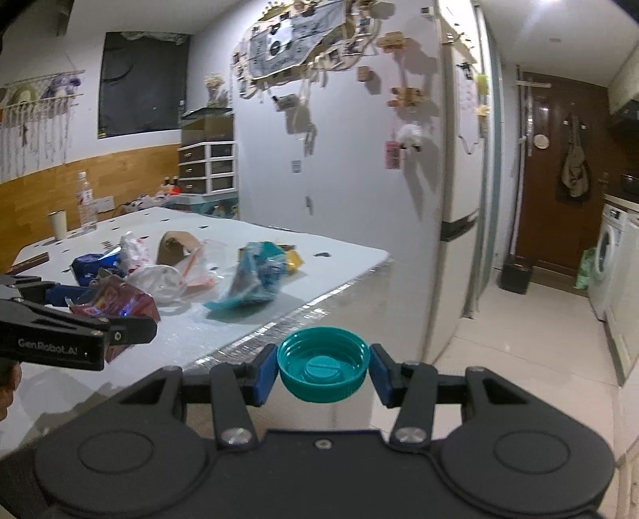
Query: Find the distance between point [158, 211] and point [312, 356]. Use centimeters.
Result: It's about 119.4 cm.
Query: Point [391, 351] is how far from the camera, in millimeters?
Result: 1267 mm or so.
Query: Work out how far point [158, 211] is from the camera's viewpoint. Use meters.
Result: 1.071 m or so.
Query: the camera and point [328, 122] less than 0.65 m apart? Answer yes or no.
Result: no
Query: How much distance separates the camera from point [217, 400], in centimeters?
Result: The depth is 7.3 cm.
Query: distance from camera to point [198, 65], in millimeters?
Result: Looks like 1531 mm.
